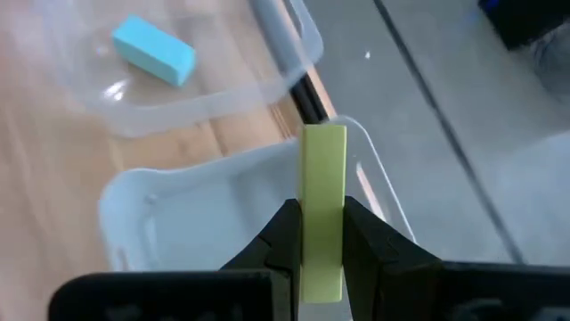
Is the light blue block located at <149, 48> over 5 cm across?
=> No
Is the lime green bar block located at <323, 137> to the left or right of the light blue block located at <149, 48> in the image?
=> right
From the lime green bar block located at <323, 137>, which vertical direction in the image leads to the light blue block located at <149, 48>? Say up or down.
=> up
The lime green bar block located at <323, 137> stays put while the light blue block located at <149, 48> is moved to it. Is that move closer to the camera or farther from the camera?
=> closer
